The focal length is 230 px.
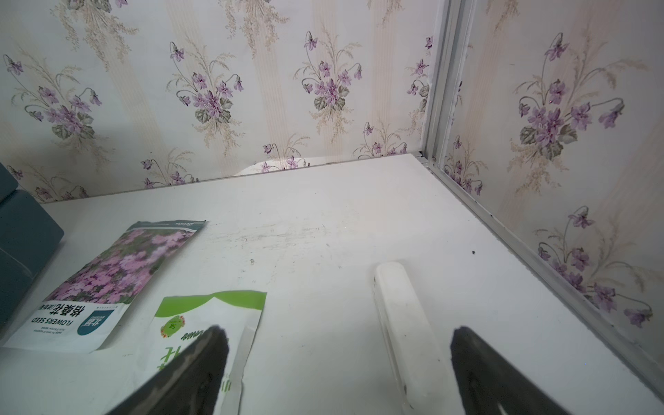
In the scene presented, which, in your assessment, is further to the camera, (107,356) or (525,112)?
(525,112)

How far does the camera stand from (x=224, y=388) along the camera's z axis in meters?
0.17

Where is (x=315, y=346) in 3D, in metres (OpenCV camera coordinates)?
(-0.014, 0.111, 0.197)

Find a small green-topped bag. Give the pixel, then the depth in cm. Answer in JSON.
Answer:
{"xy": [212, 316], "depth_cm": 22.1}

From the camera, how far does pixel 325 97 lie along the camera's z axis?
450mm

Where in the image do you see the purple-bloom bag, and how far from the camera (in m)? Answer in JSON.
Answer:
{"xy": [118, 273], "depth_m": 0.259}

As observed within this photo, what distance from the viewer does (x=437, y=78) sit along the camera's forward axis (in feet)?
1.48

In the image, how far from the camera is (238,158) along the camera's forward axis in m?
0.48

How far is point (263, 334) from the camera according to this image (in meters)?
0.21

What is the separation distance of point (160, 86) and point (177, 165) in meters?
0.14

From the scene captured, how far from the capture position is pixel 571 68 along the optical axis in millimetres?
261

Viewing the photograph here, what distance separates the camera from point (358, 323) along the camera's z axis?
21.0cm

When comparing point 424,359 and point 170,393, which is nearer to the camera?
point 170,393

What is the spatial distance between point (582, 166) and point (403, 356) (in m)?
0.29

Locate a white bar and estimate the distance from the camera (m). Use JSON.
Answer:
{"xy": [402, 322], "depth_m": 0.170}

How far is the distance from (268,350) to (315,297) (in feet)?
0.20

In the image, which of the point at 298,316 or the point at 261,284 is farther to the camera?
the point at 261,284

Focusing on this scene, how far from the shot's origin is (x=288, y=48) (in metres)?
0.40

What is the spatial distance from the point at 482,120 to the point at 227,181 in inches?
18.11

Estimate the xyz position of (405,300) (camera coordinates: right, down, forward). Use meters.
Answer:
(0.059, 0.070, 0.186)
